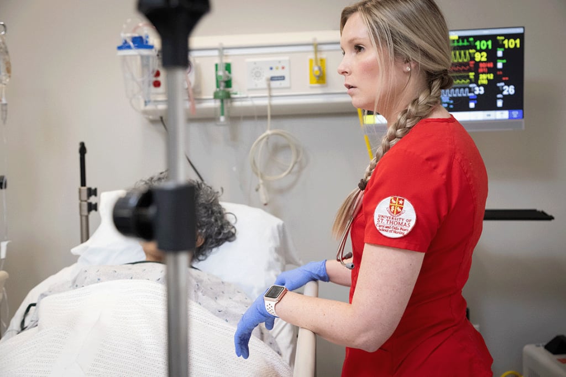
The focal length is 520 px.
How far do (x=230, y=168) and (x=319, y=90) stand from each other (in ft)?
1.93

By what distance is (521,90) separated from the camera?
2211 millimetres

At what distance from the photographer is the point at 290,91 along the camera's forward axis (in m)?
2.39

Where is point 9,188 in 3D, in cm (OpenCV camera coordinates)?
(-138, 0, 263)

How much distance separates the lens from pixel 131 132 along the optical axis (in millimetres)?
2602

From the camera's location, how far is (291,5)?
2.51 meters

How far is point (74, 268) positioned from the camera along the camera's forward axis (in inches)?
83.8

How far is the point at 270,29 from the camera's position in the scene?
8.29 ft

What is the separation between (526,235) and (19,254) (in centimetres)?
254

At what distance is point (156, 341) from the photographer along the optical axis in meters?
1.33

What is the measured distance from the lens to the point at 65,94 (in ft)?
8.50

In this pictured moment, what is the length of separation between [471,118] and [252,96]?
0.97m

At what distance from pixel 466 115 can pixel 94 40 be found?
5.87ft

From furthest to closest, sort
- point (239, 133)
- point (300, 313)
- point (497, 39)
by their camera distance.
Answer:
point (239, 133) > point (497, 39) > point (300, 313)

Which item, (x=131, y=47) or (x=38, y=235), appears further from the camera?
(x=38, y=235)

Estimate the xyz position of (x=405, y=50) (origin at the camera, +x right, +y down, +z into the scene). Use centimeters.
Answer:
(25, -28, 107)

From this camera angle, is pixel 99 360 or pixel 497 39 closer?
pixel 99 360

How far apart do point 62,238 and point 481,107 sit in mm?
2095

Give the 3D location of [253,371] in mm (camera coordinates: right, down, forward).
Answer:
(-75, 464, 1327)

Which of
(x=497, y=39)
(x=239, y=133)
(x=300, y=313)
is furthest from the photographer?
(x=239, y=133)

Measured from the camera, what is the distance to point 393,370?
3.54 feet

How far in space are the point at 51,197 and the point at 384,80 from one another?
6.84 feet

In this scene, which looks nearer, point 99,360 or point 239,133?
point 99,360
